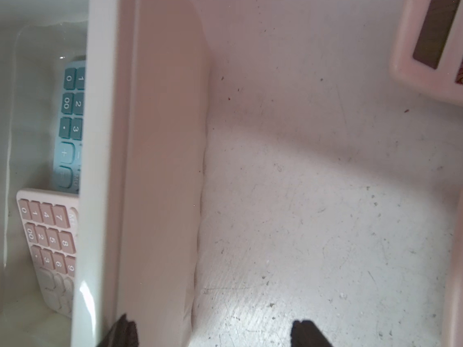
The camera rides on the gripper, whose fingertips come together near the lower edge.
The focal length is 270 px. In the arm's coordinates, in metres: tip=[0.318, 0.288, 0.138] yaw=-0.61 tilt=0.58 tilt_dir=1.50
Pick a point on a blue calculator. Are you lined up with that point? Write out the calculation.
Blue calculator: pixel (67, 164)
Where the gripper would land: (272, 254)
Gap right in the picture ≈ -0.187 m
Gap up in the picture ≈ 0.068 m
Picture right, in the arm's axes = (cos(yaw), sin(yaw)) = (cos(-0.61), sin(-0.61)) = (0.820, -0.573)
Picture up, in the arm's axes = (-sin(yaw), cos(yaw)) = (0.573, 0.820)
Move = gap right · picture right + gap up · picture up = -0.187 · (0.820, -0.573) + 0.068 · (0.573, 0.820) = (-0.114, 0.163) m
Target = tip + move = (0.318, 0.288) + (-0.114, 0.163) = (0.204, 0.451) m
Length of the move = √((-0.114)² + 0.163²) = 0.199 m
Lined up (within 0.02 m)? 0.199 ≥ 0.02, so no
